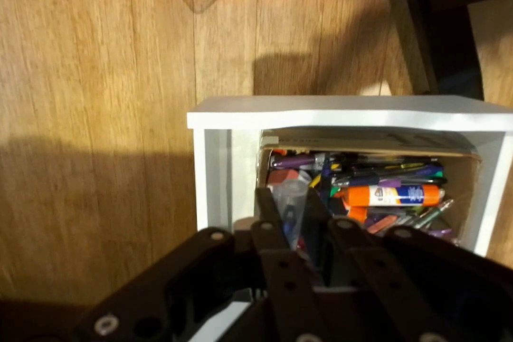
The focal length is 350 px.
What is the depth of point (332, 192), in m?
0.41
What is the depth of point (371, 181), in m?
0.41
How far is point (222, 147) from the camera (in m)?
0.48
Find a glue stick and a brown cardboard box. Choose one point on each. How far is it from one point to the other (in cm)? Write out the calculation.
Glue stick: at (423, 195), depth ~ 40.9 cm
Brown cardboard box: at (445, 145), depth ~ 37.9 cm
Difference across the image ~ 5.7 cm
Depth difference = 40.9 - 37.9 = 3.0 cm
Straight-line distance = sqrt(difference across the image**2 + depth difference**2) = sqrt(5.7**2 + 3.0**2) = 6.4 cm
